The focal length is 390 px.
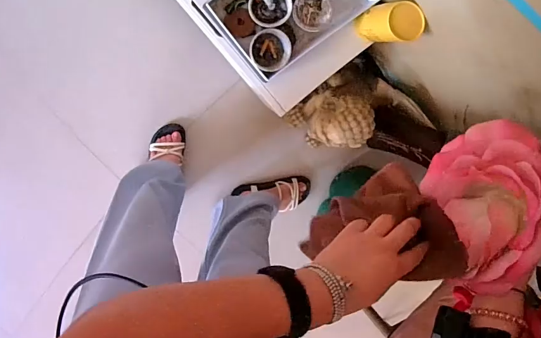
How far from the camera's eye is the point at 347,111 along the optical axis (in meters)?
0.95

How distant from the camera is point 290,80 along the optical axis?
2.717ft

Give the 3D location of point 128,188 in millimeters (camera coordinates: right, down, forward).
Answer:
(-347, 39, 906)

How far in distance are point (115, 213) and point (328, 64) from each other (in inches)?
22.03

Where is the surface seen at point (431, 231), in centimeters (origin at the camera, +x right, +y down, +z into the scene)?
(17.5, 6.7, 39.8)

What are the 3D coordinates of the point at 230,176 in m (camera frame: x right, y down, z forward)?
(-0.118, 0.022, 1.162)

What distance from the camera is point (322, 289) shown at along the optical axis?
333 millimetres

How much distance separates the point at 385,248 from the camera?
369 mm

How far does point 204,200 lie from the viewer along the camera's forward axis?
3.767 feet

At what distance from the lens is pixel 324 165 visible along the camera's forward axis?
1.23m

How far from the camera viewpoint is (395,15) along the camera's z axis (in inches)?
26.07

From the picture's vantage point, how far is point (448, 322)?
1.171 ft

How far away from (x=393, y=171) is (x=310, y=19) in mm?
424

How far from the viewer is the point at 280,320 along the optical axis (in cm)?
30.4
